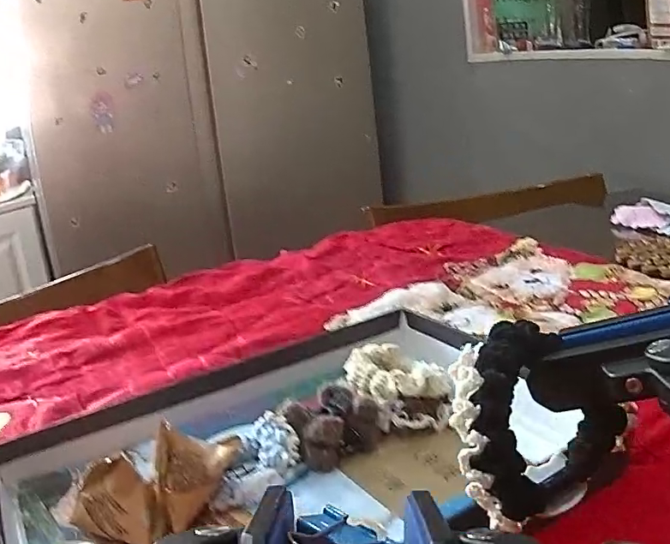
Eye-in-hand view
does the spot at (x=498, y=243) sit closer to the lens than the spot at (x=328, y=24) does
1: Yes
2: No
1
Tell me the depth offset from the spot at (x=14, y=431) to the spot at (x=361, y=167).
1: 250cm
2: 134cm
2
How far is the spot at (x=468, y=322) from the spot at (x=351, y=414)?
1: 11cm
2: 5cm
3: 44cm
4: 22cm
4
